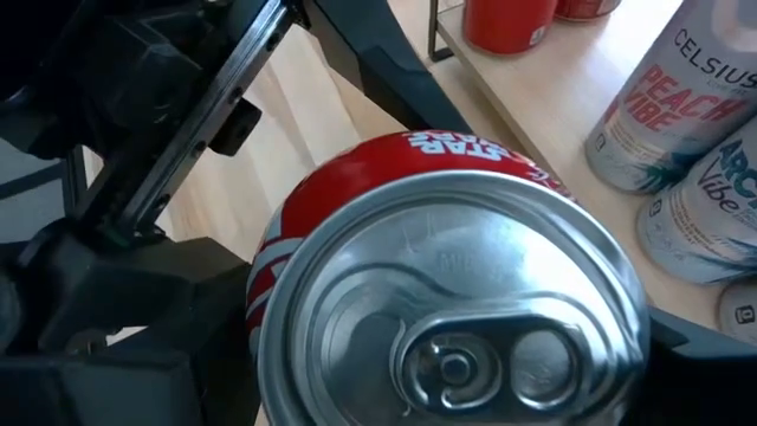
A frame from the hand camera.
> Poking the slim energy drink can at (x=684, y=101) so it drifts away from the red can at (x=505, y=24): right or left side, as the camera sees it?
left
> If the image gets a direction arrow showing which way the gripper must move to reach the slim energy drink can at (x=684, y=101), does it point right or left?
right
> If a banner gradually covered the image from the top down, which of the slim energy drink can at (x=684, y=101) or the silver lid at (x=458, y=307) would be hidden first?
the slim energy drink can
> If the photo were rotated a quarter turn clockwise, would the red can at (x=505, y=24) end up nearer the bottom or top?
bottom
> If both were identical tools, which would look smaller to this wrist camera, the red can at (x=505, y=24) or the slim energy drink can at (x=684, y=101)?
the red can
